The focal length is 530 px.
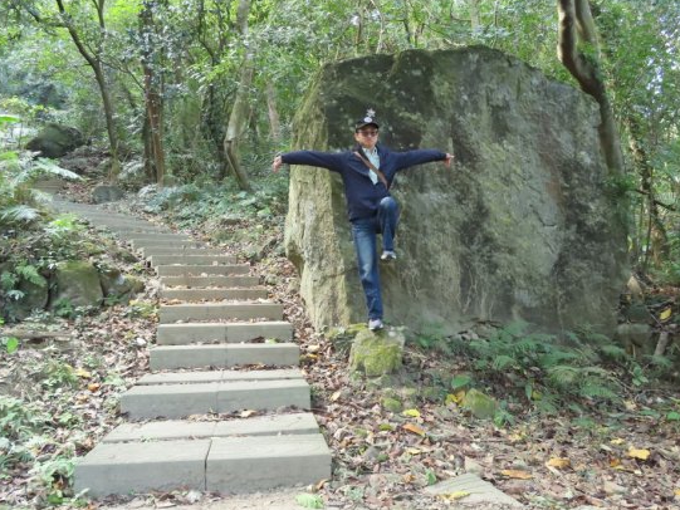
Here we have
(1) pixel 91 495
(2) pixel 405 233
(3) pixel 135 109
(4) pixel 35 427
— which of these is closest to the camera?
(1) pixel 91 495

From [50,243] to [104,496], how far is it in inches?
170

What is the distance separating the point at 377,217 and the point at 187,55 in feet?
37.2

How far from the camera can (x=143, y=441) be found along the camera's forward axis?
161 inches

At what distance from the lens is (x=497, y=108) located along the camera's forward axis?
7.01m

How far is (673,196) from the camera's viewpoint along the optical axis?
9.15m

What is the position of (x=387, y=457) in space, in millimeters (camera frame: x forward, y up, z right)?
(4005, -1532, 361)

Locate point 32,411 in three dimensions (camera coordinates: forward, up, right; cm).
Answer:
(444, -130, -256)

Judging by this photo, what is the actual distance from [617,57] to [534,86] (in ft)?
6.91

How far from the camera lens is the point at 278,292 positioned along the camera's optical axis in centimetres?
773

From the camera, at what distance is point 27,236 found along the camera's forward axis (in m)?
6.86

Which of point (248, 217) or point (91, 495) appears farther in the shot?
point (248, 217)

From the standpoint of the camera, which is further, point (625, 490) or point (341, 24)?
point (341, 24)

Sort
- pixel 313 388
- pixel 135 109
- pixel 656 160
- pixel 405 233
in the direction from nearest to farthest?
1. pixel 313 388
2. pixel 405 233
3. pixel 656 160
4. pixel 135 109

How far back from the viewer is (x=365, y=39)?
1086 centimetres

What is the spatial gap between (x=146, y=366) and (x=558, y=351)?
15.3 feet

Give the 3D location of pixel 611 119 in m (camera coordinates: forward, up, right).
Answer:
(8.07, 2.06, 4.15)

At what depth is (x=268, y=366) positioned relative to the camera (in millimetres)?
5565

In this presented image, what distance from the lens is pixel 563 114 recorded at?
740cm

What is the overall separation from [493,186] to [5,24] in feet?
42.9

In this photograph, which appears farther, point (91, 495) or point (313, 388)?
point (313, 388)

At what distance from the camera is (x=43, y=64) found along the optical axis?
17253mm

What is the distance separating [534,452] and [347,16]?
354 inches
